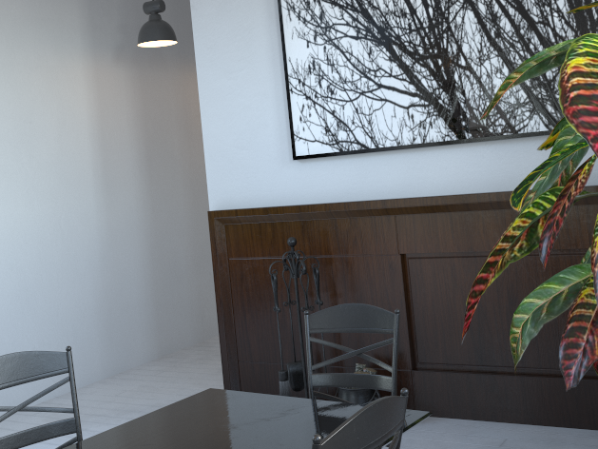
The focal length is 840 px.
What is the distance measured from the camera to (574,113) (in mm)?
2437

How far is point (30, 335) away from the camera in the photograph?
5859 millimetres

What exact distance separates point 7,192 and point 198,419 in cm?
350

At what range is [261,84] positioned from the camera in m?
5.20

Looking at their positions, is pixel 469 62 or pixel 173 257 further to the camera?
pixel 173 257

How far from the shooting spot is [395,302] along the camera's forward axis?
4864mm

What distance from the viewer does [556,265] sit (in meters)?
4.42

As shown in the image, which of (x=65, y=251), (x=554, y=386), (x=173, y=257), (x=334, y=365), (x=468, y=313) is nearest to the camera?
(x=468, y=313)

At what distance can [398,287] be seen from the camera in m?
4.84

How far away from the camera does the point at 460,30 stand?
14.7 feet

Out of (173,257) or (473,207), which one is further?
(173,257)

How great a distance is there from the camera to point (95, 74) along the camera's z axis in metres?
6.45

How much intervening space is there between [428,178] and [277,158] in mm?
996

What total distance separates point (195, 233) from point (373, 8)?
332 centimetres

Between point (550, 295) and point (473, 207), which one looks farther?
point (473, 207)

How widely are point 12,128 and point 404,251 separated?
2.86 m

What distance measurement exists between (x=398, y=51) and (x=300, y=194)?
107 centimetres

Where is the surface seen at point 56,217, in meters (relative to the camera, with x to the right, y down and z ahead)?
(-1.75, -0.05, 6.08)

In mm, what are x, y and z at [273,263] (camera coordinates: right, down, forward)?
(-148, 217, 4872)

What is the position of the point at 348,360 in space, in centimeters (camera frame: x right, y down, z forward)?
(29, 79, 506)

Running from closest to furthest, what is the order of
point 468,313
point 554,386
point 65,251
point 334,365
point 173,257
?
point 468,313 < point 554,386 < point 334,365 < point 65,251 < point 173,257

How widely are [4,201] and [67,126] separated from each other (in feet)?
2.64

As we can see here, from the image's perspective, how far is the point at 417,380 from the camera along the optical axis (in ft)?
15.9
